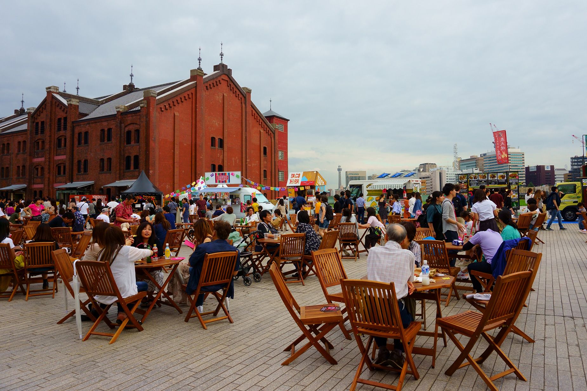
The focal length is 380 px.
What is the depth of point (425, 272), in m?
4.336
